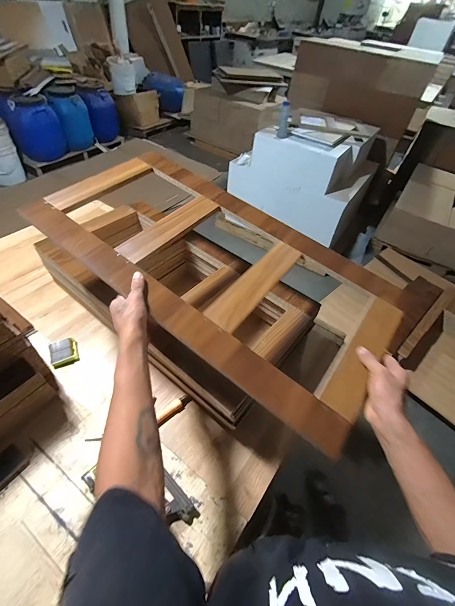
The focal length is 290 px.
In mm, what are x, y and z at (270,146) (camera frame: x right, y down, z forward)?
(317, -1146, 2108)

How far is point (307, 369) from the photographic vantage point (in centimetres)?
84.5

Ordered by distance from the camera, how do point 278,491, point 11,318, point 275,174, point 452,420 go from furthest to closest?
point 275,174 > point 452,420 > point 278,491 > point 11,318

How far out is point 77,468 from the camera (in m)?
0.613

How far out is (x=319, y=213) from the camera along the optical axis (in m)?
2.223

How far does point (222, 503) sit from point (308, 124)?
101.15 inches

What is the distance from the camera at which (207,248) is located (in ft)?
2.935

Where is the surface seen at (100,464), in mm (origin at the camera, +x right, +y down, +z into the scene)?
(-150, 191, 340)

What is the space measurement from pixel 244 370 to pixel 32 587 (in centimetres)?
51.6

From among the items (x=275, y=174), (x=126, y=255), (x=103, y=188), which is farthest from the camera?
(x=275, y=174)

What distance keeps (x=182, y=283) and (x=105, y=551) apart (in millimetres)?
806

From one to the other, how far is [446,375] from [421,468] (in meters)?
1.742

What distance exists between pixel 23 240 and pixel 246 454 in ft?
3.743

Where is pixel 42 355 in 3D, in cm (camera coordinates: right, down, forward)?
(-50.3, 14.3, 78.4)

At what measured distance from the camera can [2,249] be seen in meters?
1.078

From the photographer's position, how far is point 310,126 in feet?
7.432

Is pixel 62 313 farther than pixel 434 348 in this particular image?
No

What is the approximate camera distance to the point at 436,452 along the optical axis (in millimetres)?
1584

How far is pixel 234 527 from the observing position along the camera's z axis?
0.567 metres

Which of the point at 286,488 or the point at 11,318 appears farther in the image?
the point at 286,488

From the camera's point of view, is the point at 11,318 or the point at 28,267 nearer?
the point at 11,318

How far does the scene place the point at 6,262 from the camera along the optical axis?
1026 millimetres

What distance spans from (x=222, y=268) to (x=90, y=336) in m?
0.431
